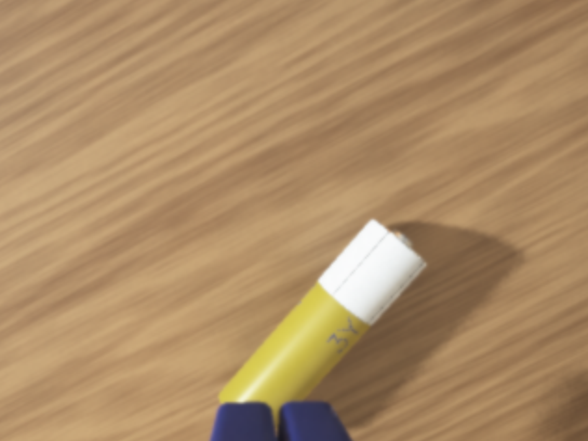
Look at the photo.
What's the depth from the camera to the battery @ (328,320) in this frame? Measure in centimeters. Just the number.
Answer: 12.8
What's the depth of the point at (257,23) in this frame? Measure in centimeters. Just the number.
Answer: 13.2
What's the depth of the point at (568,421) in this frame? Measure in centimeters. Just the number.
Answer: 15.3
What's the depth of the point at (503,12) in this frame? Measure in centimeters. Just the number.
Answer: 13.7
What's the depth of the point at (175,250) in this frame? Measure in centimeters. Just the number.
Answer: 13.6
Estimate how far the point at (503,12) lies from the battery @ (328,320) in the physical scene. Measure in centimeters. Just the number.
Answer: 7.0
